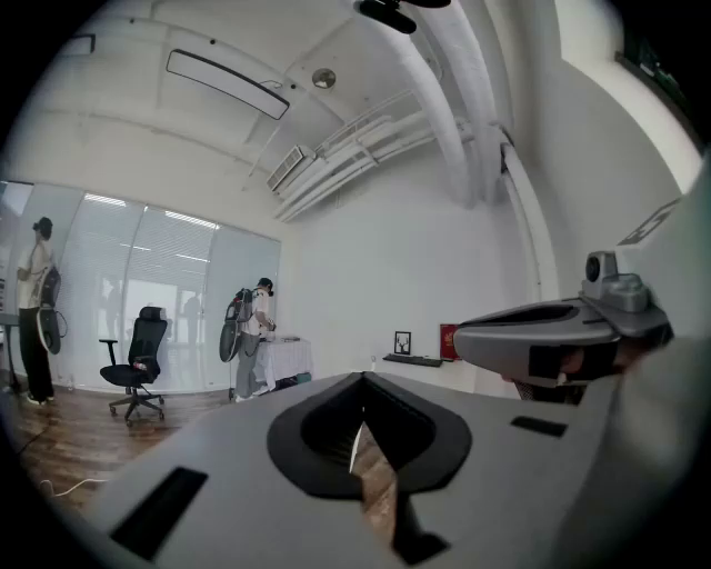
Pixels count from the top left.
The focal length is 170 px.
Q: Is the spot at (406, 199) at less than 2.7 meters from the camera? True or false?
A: true
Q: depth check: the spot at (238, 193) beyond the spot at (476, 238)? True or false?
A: true
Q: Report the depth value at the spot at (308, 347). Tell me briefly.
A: Looks like 2.27 meters.
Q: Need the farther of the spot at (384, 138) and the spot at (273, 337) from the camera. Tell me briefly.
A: It's the spot at (273, 337).
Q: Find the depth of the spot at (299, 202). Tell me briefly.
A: Around 2.25 meters.
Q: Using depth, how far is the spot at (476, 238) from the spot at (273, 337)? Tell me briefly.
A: Roughly 2.60 meters in a straight line.
